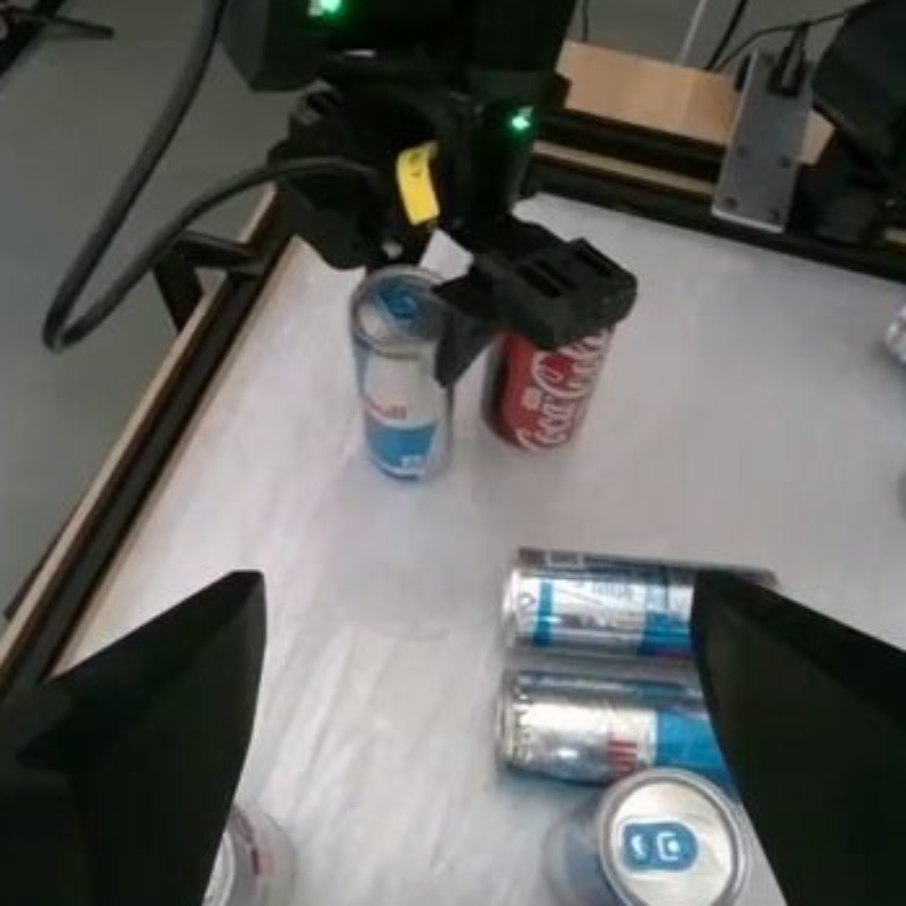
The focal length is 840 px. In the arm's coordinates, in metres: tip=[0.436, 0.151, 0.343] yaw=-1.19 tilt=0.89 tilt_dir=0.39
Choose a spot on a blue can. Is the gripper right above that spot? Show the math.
Blue can: at (399, 376)
Where the gripper would land: (426, 867)
Error right in the image ≈ -0.010 m
Error up in the image ≈ 0.206 m
Image right, in the arm's axes = (cos(yaw), sin(yaw)) = (cos(-1.19), sin(-1.19)) = (0.372, -0.928)
Image up, in the arm's axes = (-sin(yaw), cos(yaw)) = (0.928, 0.372)
Move = error right × image right + error up × image up = -0.010 × (0.372, -0.928) + 0.206 × (0.928, 0.372) = (0.187, 0.086) m
New position = tip + move = (0.436, 0.151) + (0.187, 0.086) = (0.623, 0.237) m
Length of the move = √(0.187² + 0.086²) = 0.206 m
Lined up (within 0.02 m)? 0.206 ≥ 0.02, so no
